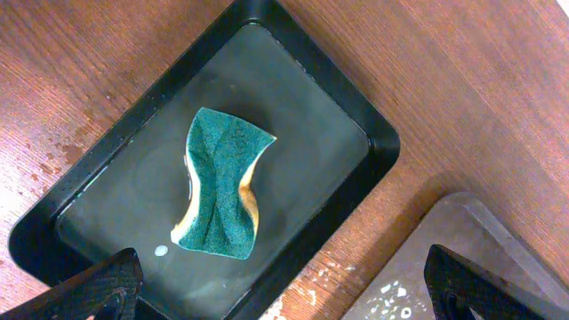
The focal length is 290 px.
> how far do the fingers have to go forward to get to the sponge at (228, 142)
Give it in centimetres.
Something like 14.5 centimetres.
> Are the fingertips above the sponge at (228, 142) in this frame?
No.
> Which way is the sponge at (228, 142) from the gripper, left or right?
Easy: left.
